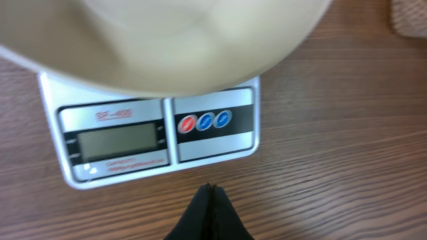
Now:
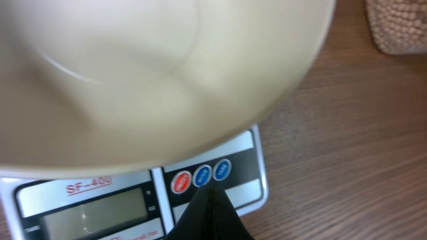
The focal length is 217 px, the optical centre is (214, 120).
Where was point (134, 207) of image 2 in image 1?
[147, 138]
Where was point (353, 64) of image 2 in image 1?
[363, 40]
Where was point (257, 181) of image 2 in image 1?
[250, 133]
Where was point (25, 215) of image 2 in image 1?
[64, 130]
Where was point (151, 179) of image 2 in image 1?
[162, 117]
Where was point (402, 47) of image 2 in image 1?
[415, 29]
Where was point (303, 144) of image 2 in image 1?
[298, 109]
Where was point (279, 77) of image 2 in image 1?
[277, 45]
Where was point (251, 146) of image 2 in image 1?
[250, 103]
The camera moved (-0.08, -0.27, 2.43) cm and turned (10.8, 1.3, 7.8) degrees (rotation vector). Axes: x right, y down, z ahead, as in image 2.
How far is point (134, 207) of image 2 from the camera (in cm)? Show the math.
Same point in image 1: (147, 138)
Lens distortion: small
With the camera's turn undone = (147, 138) rotated by (-10.8, -1.3, -7.8) degrees = (145, 190)
Disparity in y = 190 − 207 = -17 px
Pixels from centre = 190 − 120 = 70 px
Depth = (focal length × move down − pixels from centre × move ahead) ÷ disparity = (217 × (-0.27) − 70 × 2.43) ÷ (-17) = (-58.59 − 170.1) ÷ (-17) = -228.69 ÷ (-17) = 13.5 cm
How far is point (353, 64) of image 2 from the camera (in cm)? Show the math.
Same point in image 1: (363, 40)
Lens distortion: small
With the camera's turn undone = (363, 40) rotated by (-10.8, -1.3, -7.8) degrees = (339, 67)
Disparity in x = 339 − 353 = -14 px
Pixels from centre = 339 − 214 = 125 px
Depth = (focal length × move right − pixels from centre × move ahead) ÷ disparity = (217 × (-0.08) − 125 × 2.43) ÷ (-14) = (-17.36 − 303.75) ÷ (-14) = -321.11 ÷ (-14) = 22.9 cm
